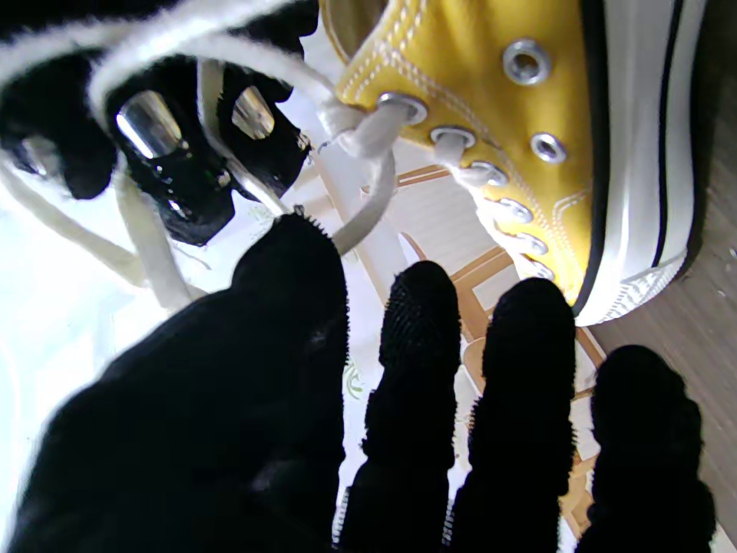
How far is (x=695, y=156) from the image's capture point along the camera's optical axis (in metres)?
0.105

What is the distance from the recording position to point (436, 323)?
103 mm

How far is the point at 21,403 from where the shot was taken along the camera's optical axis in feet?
1.952

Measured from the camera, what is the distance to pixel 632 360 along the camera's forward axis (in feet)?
0.314

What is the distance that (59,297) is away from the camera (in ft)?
2.052

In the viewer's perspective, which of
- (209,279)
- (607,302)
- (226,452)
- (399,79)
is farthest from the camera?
(209,279)

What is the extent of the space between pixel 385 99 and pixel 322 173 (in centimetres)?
47.0

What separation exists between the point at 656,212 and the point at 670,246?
19 mm

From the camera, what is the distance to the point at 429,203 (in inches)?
19.04

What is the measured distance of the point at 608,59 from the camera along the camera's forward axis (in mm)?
73

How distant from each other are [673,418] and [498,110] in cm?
7.7

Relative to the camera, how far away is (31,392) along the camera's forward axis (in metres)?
0.595

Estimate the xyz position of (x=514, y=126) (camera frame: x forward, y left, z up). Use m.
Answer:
(0.088, -0.031, 0.032)

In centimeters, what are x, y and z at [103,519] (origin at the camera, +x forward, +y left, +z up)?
(5.0, 3.1, -2.9)

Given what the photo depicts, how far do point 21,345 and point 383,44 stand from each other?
2.480 feet

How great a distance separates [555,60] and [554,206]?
0.041 m

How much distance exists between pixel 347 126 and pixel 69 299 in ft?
2.193

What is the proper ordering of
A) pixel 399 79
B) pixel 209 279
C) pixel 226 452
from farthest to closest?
pixel 209 279
pixel 399 79
pixel 226 452

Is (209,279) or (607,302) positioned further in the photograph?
(209,279)

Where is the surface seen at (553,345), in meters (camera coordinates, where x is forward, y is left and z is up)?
(0.094, -0.043, -0.016)

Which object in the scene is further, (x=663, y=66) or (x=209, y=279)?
(x=209, y=279)

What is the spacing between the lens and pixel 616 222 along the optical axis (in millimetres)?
106

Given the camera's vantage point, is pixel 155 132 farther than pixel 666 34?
Yes
